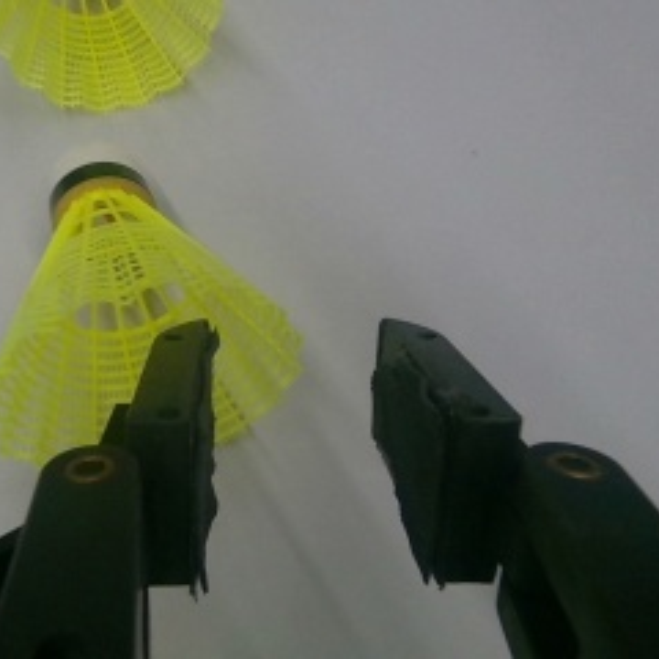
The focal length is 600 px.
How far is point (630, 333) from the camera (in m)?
0.17
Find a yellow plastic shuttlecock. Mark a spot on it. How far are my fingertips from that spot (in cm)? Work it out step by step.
Where the fingertips would meet: pixel (290, 364), depth: about 11.2 cm
Yellow plastic shuttlecock: pixel (100, 50), depth: about 18.6 cm
Forward = object depth - fingertip depth = 18.6 - 11.2 = 7.4 cm
Right of the fingertips: about -5.4 cm
Down from the fingertips: about -9.4 cm
Distance = sqrt(forward^2 + right^2 + down^2) = sqrt(7.4^2 + (-5.4)^2 + (-9.4)^2) = 13.1 cm
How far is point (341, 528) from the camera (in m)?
0.14
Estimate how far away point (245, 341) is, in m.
0.15
